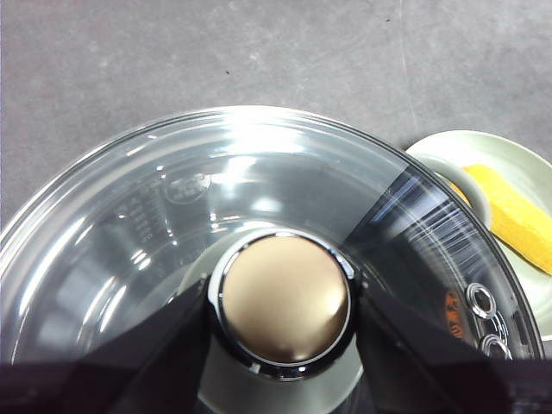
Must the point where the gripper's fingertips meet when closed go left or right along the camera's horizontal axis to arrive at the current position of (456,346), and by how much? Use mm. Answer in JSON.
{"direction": "right", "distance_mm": 37}

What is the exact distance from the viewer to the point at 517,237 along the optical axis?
345 mm

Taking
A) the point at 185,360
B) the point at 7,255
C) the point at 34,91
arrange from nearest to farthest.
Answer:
the point at 185,360
the point at 7,255
the point at 34,91

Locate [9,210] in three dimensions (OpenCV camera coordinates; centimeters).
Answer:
(-22.2, 0.3, 31.9)

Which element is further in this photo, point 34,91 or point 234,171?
point 34,91

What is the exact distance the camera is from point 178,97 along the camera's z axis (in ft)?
1.302

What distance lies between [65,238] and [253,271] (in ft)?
0.382

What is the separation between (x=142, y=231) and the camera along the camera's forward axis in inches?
8.44

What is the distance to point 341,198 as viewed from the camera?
0.222 m

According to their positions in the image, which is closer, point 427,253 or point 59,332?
point 59,332

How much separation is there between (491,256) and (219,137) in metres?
0.154

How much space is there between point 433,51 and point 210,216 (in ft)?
1.302

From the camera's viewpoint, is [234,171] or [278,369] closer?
[278,369]

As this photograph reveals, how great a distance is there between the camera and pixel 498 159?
40.6 cm

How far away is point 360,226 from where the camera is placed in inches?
8.73

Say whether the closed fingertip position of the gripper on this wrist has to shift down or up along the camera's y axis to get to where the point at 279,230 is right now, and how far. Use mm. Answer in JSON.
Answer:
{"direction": "up", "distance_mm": 19}

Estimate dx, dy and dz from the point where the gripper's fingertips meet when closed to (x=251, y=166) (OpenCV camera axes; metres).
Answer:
(-0.017, -0.050, 0.088)

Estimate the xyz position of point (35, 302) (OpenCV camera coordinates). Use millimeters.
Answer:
(-111, 43, 178)

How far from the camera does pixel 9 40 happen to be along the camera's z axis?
40.4 cm

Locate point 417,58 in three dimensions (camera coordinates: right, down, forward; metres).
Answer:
(0.162, -0.180, 0.475)

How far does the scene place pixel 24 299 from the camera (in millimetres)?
174

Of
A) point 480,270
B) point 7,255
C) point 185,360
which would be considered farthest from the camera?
point 480,270

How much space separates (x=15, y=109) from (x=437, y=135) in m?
0.406

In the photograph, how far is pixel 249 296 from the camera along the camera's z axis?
117mm

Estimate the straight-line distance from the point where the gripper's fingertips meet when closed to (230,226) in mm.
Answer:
100

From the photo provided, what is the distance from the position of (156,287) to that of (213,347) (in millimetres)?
119

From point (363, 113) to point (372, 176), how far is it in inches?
8.77
